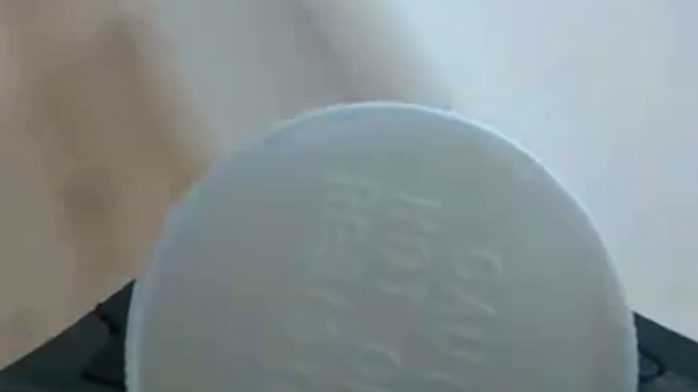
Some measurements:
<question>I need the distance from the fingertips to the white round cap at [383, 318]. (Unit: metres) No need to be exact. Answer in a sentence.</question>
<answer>Measured at the fingertips, my distance to the white round cap at [383, 318] is 0.05 m.</answer>
